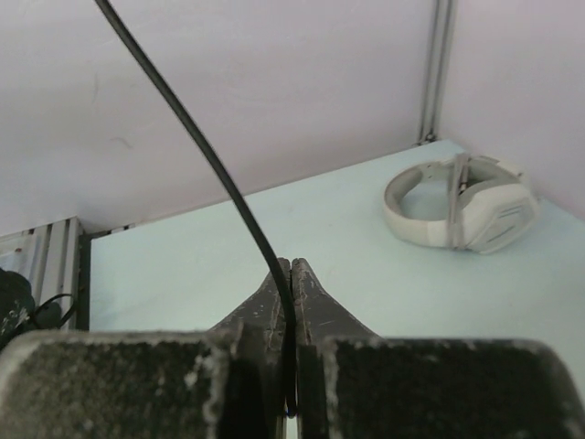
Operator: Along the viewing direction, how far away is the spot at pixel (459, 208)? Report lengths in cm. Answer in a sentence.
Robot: As far as I can tell, the spot at pixel (459, 208) is 51.6 cm from the camera.
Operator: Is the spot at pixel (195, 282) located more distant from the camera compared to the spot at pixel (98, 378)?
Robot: yes
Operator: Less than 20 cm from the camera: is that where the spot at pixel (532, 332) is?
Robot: no
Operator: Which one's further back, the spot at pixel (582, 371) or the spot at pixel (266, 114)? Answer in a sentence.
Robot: Of the spot at pixel (582, 371) and the spot at pixel (266, 114), the more remote from the camera is the spot at pixel (266, 114).
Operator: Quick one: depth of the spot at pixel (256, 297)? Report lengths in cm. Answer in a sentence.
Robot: The spot at pixel (256, 297) has a depth from the camera of 10.5 cm.
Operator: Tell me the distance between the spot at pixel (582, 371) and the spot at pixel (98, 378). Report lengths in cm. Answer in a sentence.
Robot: Between the spot at pixel (582, 371) and the spot at pixel (98, 378), the distance is 50.7 cm.
